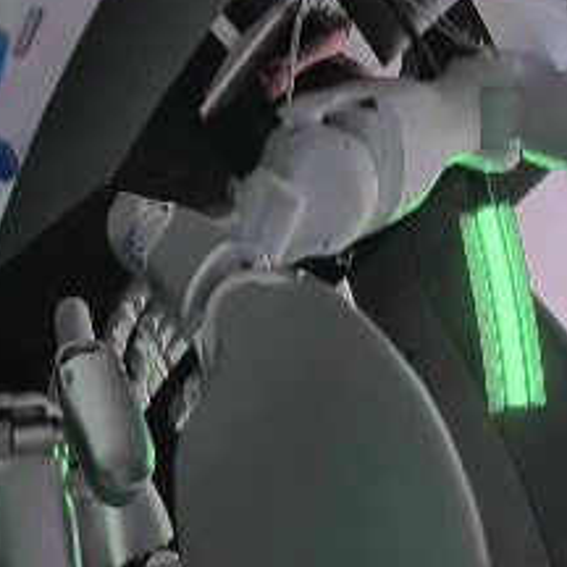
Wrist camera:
What's the distance to the point at <51, 9> from the camera position? Approximately 13.7 centimetres
From where this photo was taken, how far away is the point at <59, 192>? Approximately 38.1 centimetres
Is it the case that the point at <43, 143> is closer to the camera than the point at <381, 271>? Yes
Find which of the point at <150, 14> and the point at <492, 269> lies farther from the camera. The point at <492, 269>
